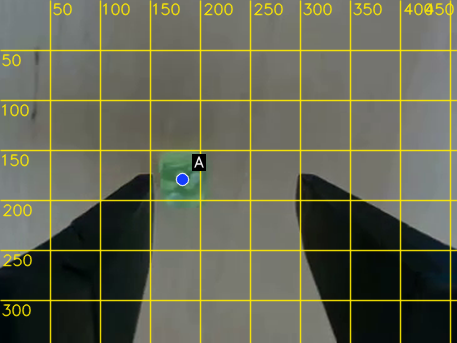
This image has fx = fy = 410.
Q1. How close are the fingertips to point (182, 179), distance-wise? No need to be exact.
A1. approx. 0.02 m

